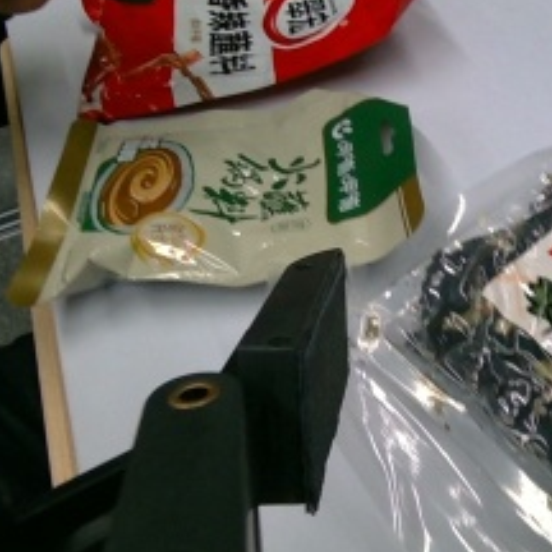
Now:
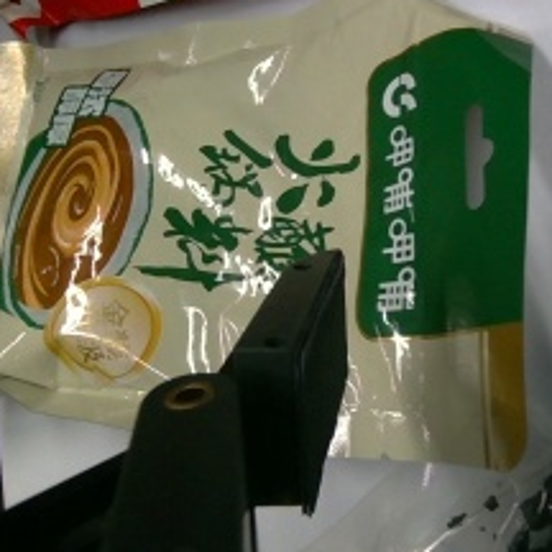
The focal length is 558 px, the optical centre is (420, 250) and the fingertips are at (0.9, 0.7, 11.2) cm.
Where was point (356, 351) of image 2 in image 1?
[328, 231]
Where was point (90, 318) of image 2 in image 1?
[161, 229]
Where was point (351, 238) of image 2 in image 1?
[319, 192]
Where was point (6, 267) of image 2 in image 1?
[94, 213]
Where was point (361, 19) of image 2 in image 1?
[316, 105]
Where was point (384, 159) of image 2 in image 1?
[335, 155]
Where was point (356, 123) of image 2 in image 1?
[316, 147]
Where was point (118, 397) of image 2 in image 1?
[172, 277]
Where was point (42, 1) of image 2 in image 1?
[105, 105]
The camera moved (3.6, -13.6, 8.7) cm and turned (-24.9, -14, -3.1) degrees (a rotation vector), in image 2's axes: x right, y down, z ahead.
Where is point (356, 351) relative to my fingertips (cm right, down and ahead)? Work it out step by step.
Match in image 1: (328, 231)
Lens distortion: small
Without the rotation = (328, 231) rotated by (24.9, 14, 3.1) degrees = (473, -34)
Parallax in y = -34 − 351 = -385 px
Pixels from centre = -34 − 250 = -284 px
Depth = (focal length × move down − pixels from centre × move ahead) ÷ parallax = (558 × (-13.6) − (-284) × 8.7) ÷ (-385) = (-7588.8 − (-2470.8)) ÷ (-385) = -5118 ÷ (-385) = 13.3 cm
Right of the camera = (x − centre x) × depth ÷ focal length = (356 − 420) × 13.3 ÷ 558 = -1.5 cm
Down from the camera = (y − centre y) × depth ÷ focal length = (351 − 250) × 13.3 ÷ 558 = 2.4 cm
Offset = (right, down, depth) − fingertips = (-1.5, 2.4, 13.3) − (0.9, 0.7, 11.2) = (-2.4, 1.7, 2.1) cm
Between the fingers? no
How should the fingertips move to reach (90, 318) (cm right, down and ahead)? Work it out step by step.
Match in image 1: (161, 229)
Lens distortion: small
Without the rotation = (161, 229) rotated by (24.9, 14, 3.1) degrees = (302, -35)
Parallax in y = -35 − 318 = -353 px
Pixels from centre = -35 − 250 = -285 px
Depth = (focal length × move down − pixels from centre × move ahead) ÷ parallax = (558 × (-13.6) − (-285) × 8.7) ÷ (-353) = (-7588.8 − (-2479.5)) ÷ (-353) = -5109.3 ÷ (-353) = 14.5 cm
Right of the camera = (x − centre x) × depth ÷ focal length = (90 − 420) × 14.5 ÷ 558 = -8.6 cm
Down from the camera = (y − centre y) × depth ÷ focal length = (318 − 250) × 14.5 ÷ 558 = 1.8 cm
Offset = (right, down, depth) − fingertips = (-8.6, 1.8, 14.5) − (0.9, 0.7, 11.2) = (-9.5, 1.1, 3.3) cm
Between the fingers? no
